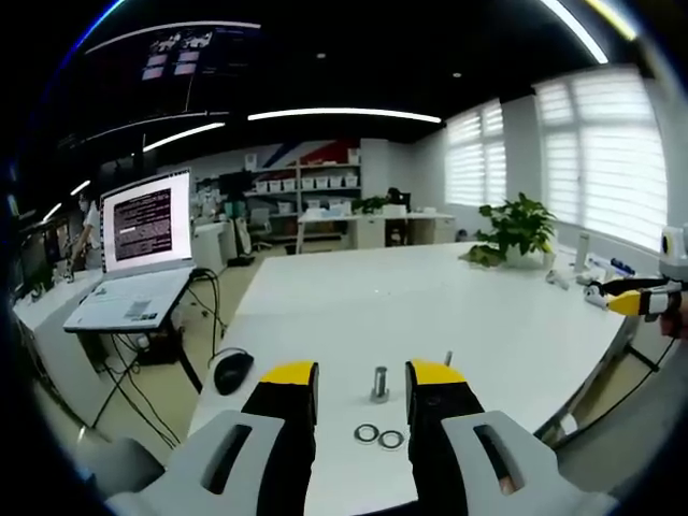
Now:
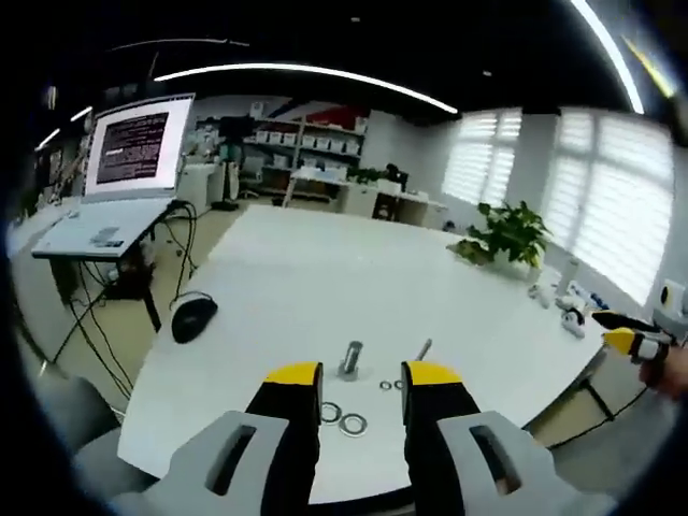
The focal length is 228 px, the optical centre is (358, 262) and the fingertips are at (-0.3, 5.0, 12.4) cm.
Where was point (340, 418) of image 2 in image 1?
[378, 436]
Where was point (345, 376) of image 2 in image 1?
[377, 399]
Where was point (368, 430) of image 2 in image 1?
[403, 443]
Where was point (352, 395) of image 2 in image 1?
[385, 415]
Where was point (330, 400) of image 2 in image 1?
[366, 422]
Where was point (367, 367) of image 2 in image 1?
[397, 390]
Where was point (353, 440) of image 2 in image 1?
[390, 453]
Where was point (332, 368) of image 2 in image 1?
[366, 394]
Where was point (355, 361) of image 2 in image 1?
[383, 385]
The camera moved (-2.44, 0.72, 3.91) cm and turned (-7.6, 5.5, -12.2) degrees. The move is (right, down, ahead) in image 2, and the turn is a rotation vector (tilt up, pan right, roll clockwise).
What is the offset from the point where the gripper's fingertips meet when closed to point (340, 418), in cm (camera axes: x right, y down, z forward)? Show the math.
In image 1: (378, 436)
Lens distortion: too large to triangulate
Depth by eye ≈ 24.7 cm
Right of the camera ≈ -2.3 cm
Down from the camera ≈ 20.6 cm
From the fingertips = (right, down, depth) - fingertips = (-2.3, 20.6, 24.7) - (-0.3, 5.0, 12.4) = (-2.0, 15.6, 12.3) cm
Between the fingers? no
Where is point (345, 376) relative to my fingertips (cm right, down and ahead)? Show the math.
In image 1: (377, 399)
Lens distortion: too large to triangulate
Depth by eye ≈ 31.4 cm
Right of the camera ≈ -1.9 cm
Down from the camera ≈ 17.4 cm
From the fingertips = (right, down, depth) - fingertips = (-1.9, 17.4, 31.4) - (-0.3, 5.0, 12.4) = (-1.6, 12.4, 19.0) cm
Between the fingers? no
